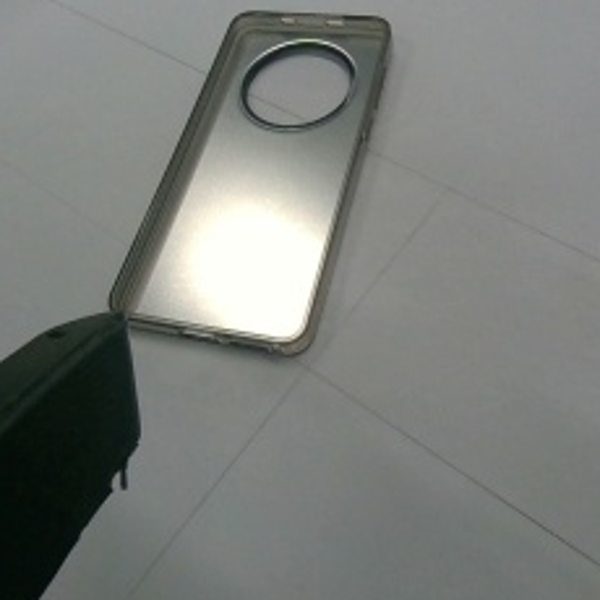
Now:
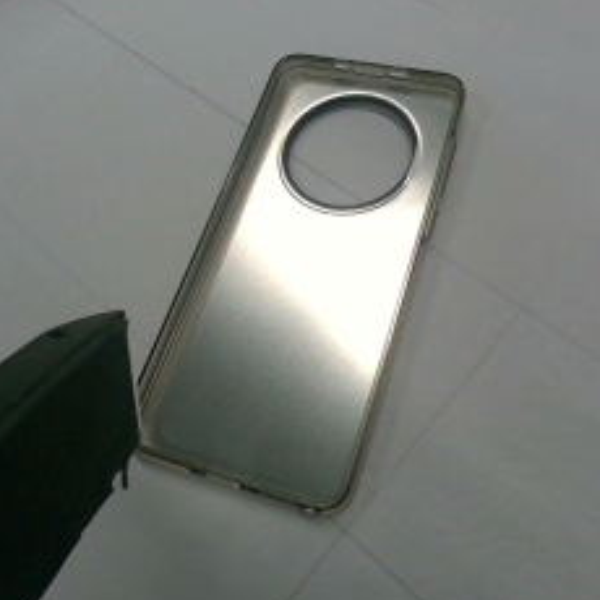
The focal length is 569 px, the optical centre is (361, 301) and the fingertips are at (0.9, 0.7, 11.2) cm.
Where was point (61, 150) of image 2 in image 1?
[45, 104]
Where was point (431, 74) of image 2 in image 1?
[363, 19]
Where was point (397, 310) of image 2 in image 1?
[341, 198]
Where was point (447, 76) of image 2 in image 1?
[376, 20]
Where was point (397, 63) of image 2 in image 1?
[334, 12]
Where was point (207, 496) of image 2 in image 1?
[187, 353]
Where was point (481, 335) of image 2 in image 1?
[413, 211]
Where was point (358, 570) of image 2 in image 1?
[320, 396]
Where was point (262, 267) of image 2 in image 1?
[226, 175]
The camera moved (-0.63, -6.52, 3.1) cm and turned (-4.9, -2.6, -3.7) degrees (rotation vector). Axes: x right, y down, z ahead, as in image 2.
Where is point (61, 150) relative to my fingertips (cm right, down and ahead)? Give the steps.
In image 1: (45, 104)
Lens distortion: small
Without the rotation = (45, 104) rotated by (4.9, 2.6, 3.7) degrees = (83, 33)
Parallax in y = 33 - 150 = -117 px
Pixels from centre = 33 - 301 = -268 px
Depth = (focal length * move down - pixels from centre * move ahead) / parallax = (569 * (-6.52) - (-268) * 3.1) / (-117) = (-3709.88 - (-830.8)) / (-117) = -2879.08 / (-117) = 24.6 cm
Right of the camera = (x - centre x) * depth / focal length = (61 - 361) * 24.6 / 569 = -13.0 cm
Down from the camera = (y - centre y) * depth / focal length = (150 - 301) * 24.6 / 569 = -6.5 cm
From the fingertips = (right, down, depth) - fingertips = (-13.0, -6.5, 24.6) - (0.9, 0.7, 11.2) = (-13.9, -7.2, 13.4) cm
Between the fingers? no
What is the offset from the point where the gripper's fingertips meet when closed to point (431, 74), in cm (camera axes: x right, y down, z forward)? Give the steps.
In image 1: (363, 19)
Lens distortion: small
Without the rotation = (363, 19) rotated by (4.9, 2.6, 3.7) degrees = (410, -43)
Parallax in y = -43 - 74 = -117 px
Pixels from centre = -43 - 301 = -344 px
Depth = (focal length * move down - pixels from centre * move ahead) / parallax = (569 * (-6.52) - (-344) * 3.1) / (-117) = (-3709.88 - (-1066.4)) / (-117) = -2643.48 / (-117) = 22.6 cm
Right of the camera = (x - centre x) * depth / focal length = (431 - 361) * 22.6 / 569 = 2.8 cm
Down from the camera = (y - centre y) * depth / focal length = (74 - 301) * 22.6 / 569 = -9.0 cm
From the fingertips = (right, down, depth) - fingertips = (2.8, -9.0, 22.6) - (0.9, 0.7, 11.2) = (1.9, -9.7, 11.4) cm
Between the fingers? no
